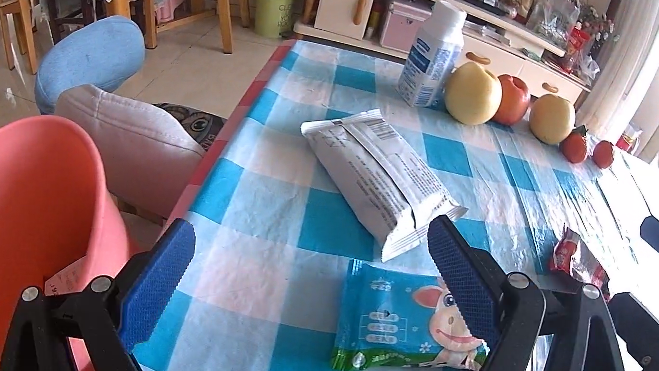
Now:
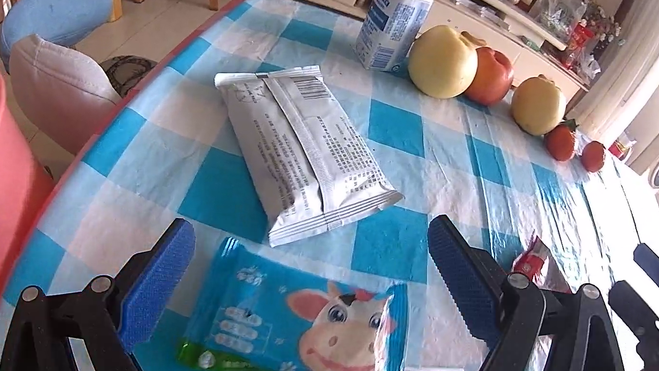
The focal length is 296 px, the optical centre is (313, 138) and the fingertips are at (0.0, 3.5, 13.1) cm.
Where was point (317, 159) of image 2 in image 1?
[405, 188]
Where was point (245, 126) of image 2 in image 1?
[340, 168]
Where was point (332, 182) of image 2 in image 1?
[420, 205]
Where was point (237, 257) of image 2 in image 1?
[364, 274]
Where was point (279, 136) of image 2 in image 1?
[373, 173]
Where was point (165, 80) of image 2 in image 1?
[250, 130]
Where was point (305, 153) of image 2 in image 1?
[395, 184]
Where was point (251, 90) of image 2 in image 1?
[337, 136]
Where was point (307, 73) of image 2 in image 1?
[373, 116]
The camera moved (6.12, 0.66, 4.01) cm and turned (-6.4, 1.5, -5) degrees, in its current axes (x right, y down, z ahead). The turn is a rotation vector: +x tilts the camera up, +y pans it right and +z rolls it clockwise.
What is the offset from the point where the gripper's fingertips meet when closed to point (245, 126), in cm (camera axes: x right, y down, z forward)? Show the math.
Same point in image 1: (340, 168)
Lens distortion: small
Without the rotation = (340, 168) rotated by (6.4, -1.5, 5) degrees = (331, 137)
Disparity in x = 331 - 245 = 86 px
Pixels from centre = 331 - 313 = 18 px
Depth = (focal length * move right - pixels from centre * move ahead) / disparity = (296 * 6.12 - 18 * 4.01) / 86 = (1811.52 - 72.18) / 86 = 1739.34 / 86 = 20.2 cm
Right of the camera = (x - centre x) * depth / focal length = (245 - 313) * 20.2 / 296 = -4.6 cm
Down from the camera = (y - centre y) * depth / focal length = (126 - 138) * 20.2 / 296 = -0.8 cm
From the fingertips = (right, down, depth) - fingertips = (-4.6, -0.8, 20.2) - (0.0, 3.5, 13.1) = (-4.6, -4.3, 7.1) cm
Would closing now pinch that exact spot? no
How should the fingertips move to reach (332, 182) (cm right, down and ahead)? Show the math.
Same point in image 1: (420, 205)
Lens distortion: too large to triangulate
Estimated depth ~ 18.2 cm
Right of the camera = (x - centre x) * depth / focal length = (332 - 313) * 18.2 / 296 = 1.2 cm
Down from the camera = (y - centre y) * depth / focal length = (182 - 138) * 18.2 / 296 = 2.7 cm
From the fingertips = (right, down, depth) - fingertips = (1.2, 2.7, 18.2) - (0.0, 3.5, 13.1) = (1.2, -0.8, 5.1) cm
Would closing now pinch that exact spot? no
